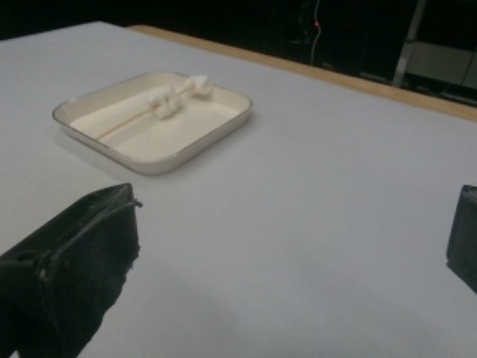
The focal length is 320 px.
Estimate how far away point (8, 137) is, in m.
0.297
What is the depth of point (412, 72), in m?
1.595
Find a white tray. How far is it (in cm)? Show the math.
Location: (152, 143)
Opposite edges: (89, 145), (238, 94)
Size in pixels = √((238 - 89)² + (145 - 94)²) = 157 px
True size ≈ 15.6 cm
Distance = focal length · true size / size in pixels = 320 · 15.6 / 157 = 31.8 cm
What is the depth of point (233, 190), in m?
0.254
